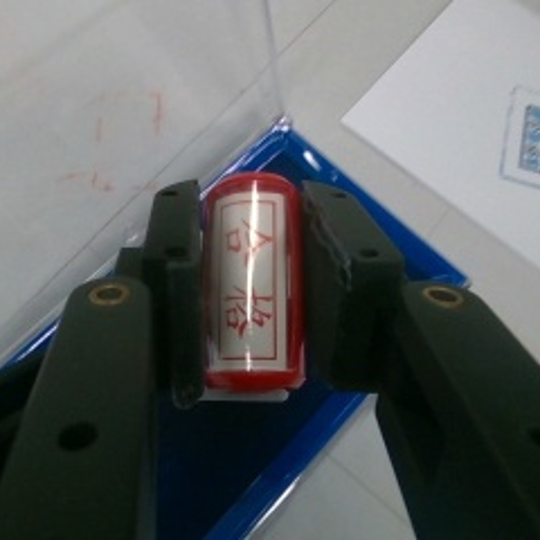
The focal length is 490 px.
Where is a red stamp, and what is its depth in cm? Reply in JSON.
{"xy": [253, 280], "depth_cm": 10.3}
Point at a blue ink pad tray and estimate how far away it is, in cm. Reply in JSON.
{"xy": [268, 448], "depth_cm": 14.2}
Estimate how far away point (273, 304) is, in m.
0.103
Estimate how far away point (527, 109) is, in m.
0.197
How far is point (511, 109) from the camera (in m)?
0.197
